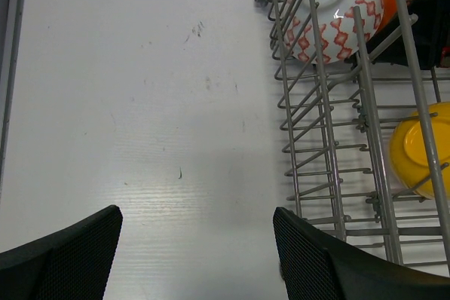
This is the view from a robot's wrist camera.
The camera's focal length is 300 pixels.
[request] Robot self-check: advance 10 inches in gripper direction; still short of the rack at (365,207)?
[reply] nope
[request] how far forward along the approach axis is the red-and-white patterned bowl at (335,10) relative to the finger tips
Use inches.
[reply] Something like 10.1 inches.
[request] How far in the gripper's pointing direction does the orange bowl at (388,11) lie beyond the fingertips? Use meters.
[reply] About 0.297 meters.
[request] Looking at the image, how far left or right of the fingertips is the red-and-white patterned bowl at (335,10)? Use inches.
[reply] Close to 5.4 inches right.
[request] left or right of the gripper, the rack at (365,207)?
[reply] The rack at (365,207)? right.
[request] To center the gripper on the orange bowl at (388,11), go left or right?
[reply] From what I can see, right.
